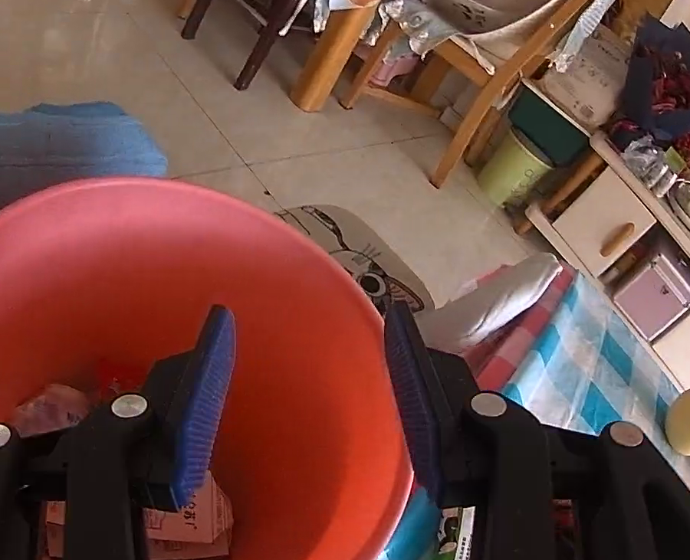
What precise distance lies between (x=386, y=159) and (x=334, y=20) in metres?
0.472

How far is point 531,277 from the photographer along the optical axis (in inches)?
16.38

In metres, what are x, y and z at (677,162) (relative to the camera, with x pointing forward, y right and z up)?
(1.271, 1.140, 0.338)

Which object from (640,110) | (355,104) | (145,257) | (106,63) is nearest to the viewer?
(145,257)

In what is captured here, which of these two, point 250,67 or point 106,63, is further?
point 250,67

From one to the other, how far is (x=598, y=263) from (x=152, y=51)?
5.186ft

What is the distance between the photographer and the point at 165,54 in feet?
4.064

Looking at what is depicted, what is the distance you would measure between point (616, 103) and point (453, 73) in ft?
2.347

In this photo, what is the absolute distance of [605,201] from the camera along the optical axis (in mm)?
1340

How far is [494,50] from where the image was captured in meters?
1.223

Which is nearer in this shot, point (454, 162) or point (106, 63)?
point (106, 63)

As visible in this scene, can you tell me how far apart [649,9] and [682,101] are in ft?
1.367

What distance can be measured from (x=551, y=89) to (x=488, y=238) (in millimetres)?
580

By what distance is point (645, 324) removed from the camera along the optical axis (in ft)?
4.339

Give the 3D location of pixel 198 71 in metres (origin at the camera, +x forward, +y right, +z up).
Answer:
(1.254, -0.438, 0.614)

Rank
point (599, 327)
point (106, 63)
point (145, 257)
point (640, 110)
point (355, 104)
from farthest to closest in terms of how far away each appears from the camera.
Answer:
1. point (355, 104)
2. point (640, 110)
3. point (106, 63)
4. point (599, 327)
5. point (145, 257)

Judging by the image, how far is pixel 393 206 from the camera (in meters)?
1.312

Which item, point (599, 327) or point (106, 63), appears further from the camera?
point (106, 63)

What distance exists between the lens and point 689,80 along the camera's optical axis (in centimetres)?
114.5

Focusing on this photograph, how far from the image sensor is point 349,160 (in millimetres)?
1347

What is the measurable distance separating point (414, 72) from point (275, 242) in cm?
186.1

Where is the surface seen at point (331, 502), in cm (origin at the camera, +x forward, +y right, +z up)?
(21.3, -0.5, -11.0)

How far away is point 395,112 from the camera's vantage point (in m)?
1.712
